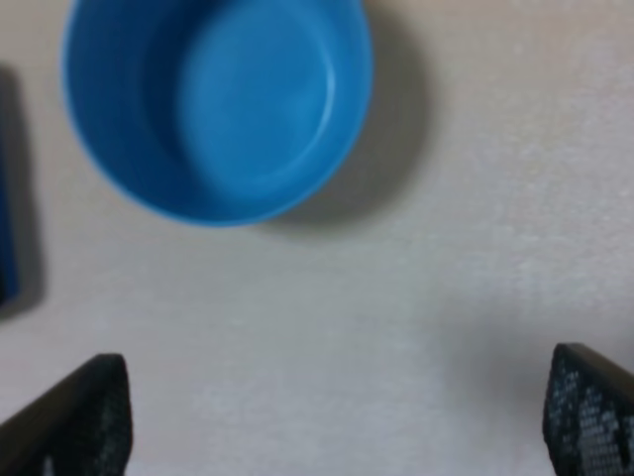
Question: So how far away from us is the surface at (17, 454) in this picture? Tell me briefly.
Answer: Somewhere near 3.3 in.

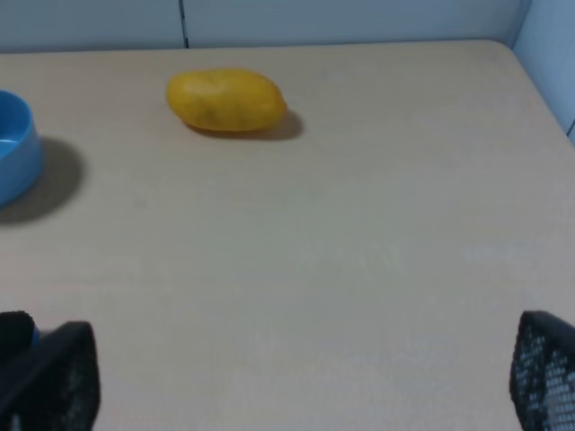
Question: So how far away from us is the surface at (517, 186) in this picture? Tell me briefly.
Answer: Somewhere near 20.7 in.

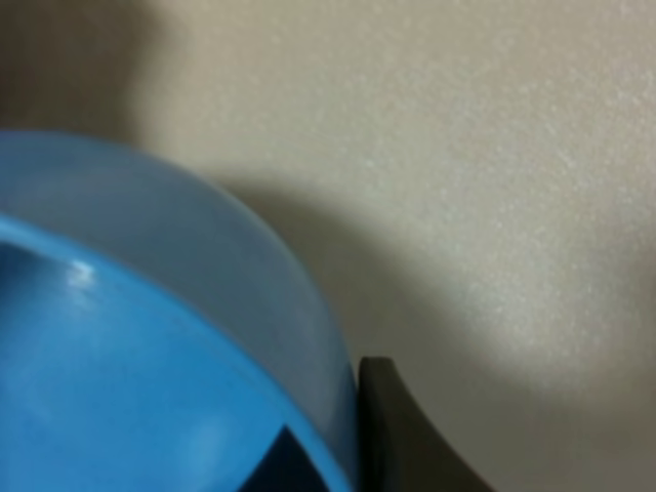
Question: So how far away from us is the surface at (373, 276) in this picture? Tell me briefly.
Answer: Somewhere near 6.0 in.

